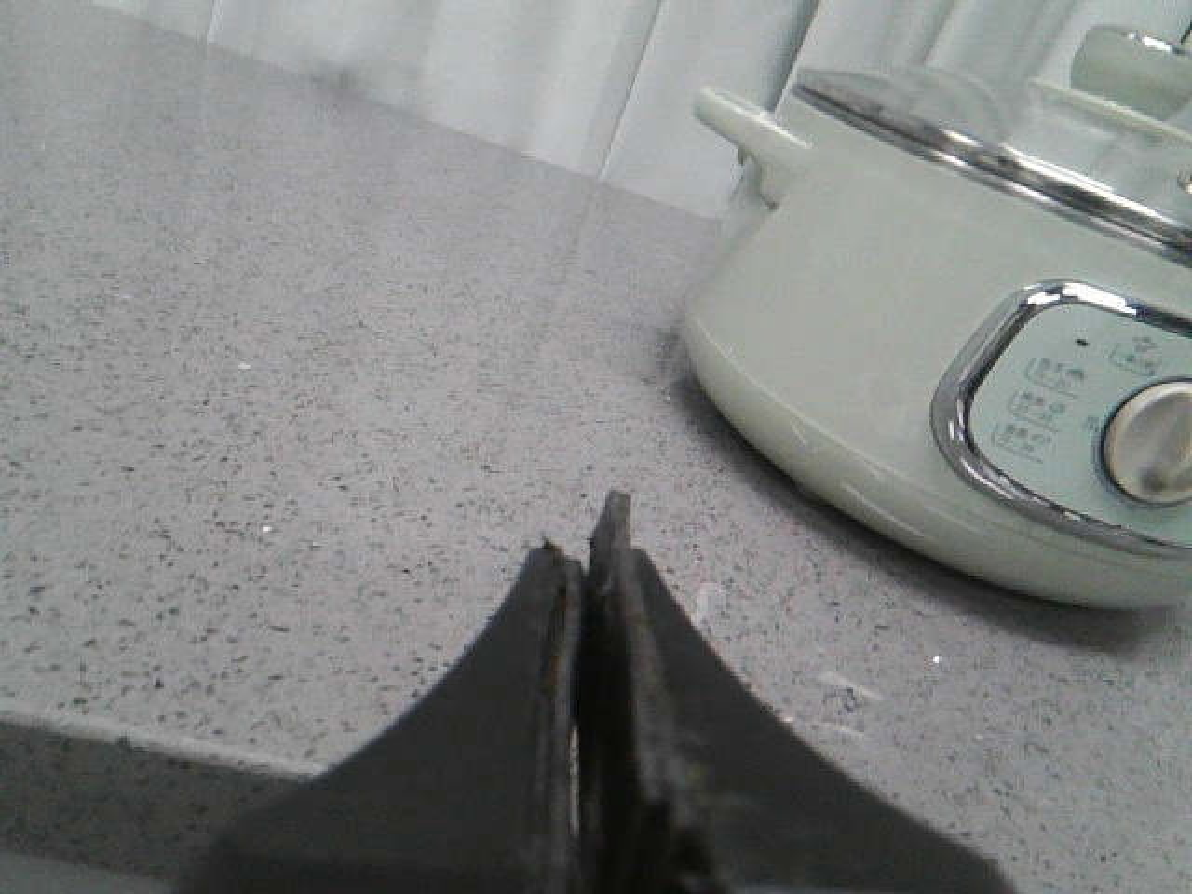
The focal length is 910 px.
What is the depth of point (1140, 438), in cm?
27.5
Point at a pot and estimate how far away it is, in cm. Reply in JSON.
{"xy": [941, 311], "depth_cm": 29.2}
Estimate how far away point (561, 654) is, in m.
0.092
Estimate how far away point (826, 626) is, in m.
0.280
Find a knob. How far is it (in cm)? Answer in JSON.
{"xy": [1148, 436], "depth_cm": 27.5}
